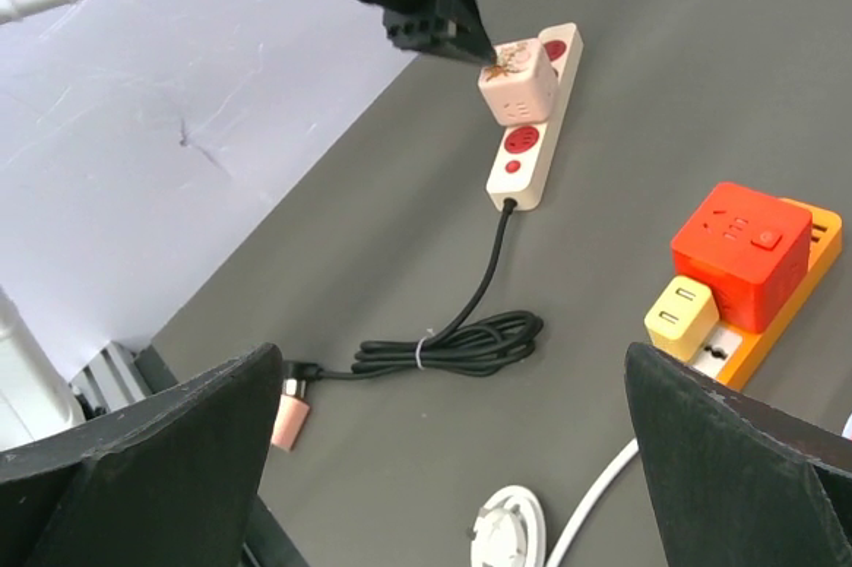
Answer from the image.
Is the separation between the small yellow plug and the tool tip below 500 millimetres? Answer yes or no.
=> yes
